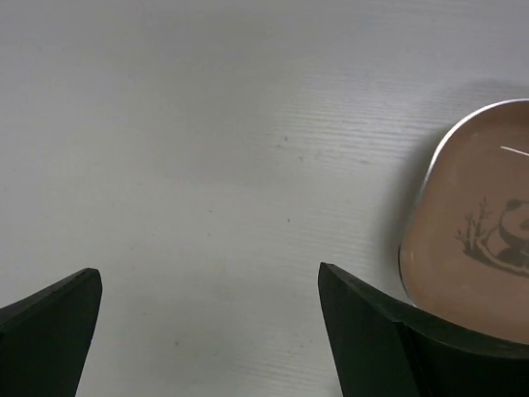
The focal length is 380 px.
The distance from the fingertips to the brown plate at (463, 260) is 195 mm.
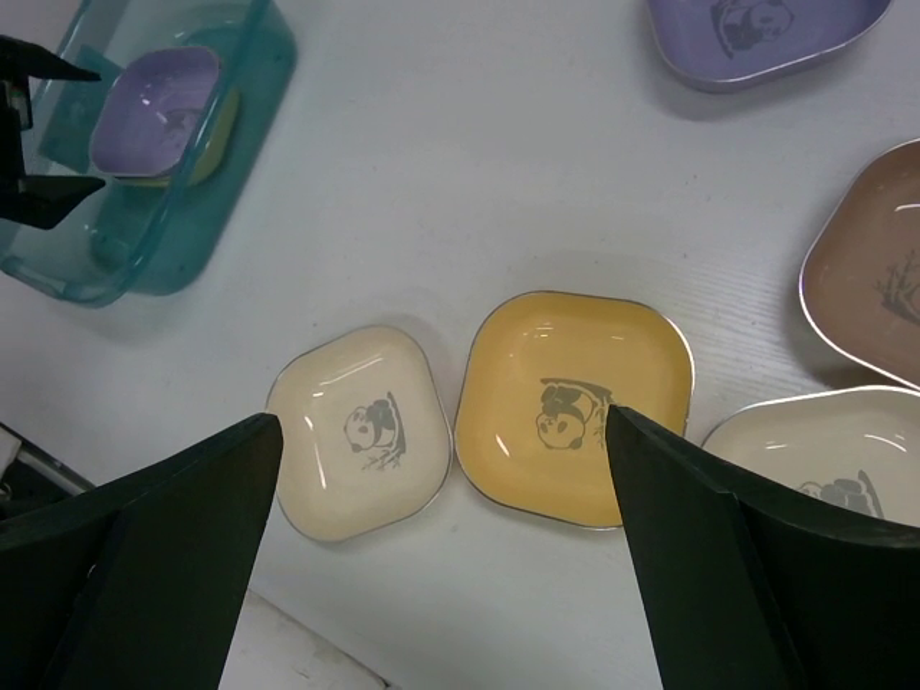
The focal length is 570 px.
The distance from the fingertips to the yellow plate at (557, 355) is 258 mm.
